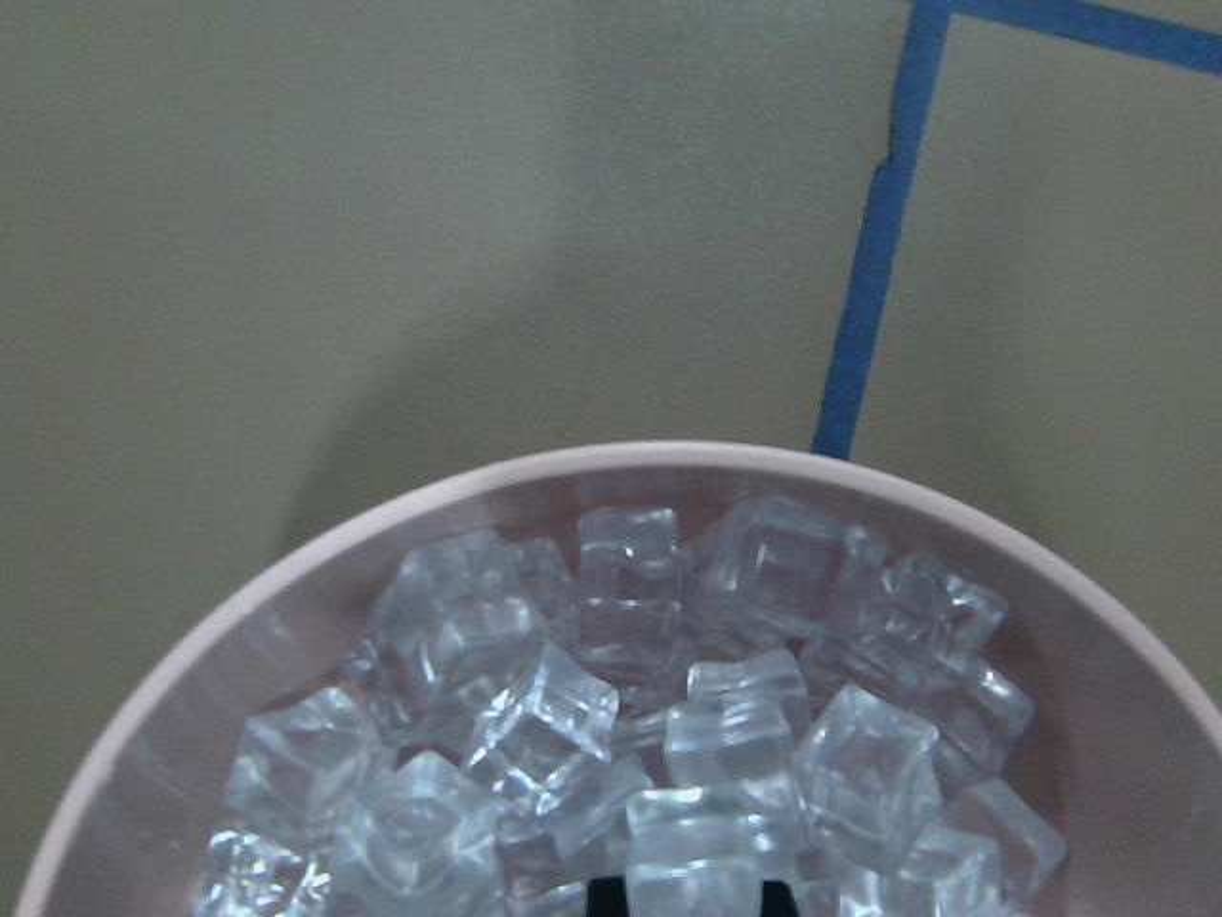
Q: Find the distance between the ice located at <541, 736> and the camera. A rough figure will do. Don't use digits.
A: seventeen centimetres
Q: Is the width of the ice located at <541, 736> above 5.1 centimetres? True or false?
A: false
